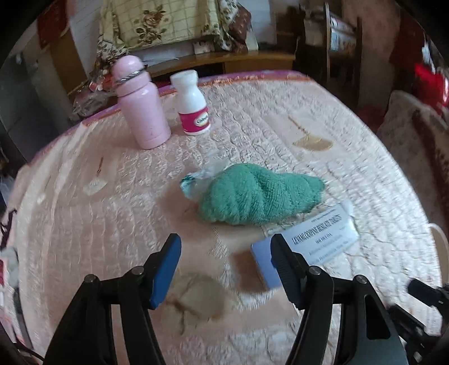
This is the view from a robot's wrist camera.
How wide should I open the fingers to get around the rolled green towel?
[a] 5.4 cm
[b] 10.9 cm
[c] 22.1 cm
[a]

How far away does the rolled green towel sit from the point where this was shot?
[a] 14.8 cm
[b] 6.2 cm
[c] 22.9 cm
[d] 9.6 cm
[a]

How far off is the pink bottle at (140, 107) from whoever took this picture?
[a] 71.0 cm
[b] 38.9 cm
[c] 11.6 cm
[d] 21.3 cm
[d]

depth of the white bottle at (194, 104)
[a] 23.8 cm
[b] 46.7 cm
[a]

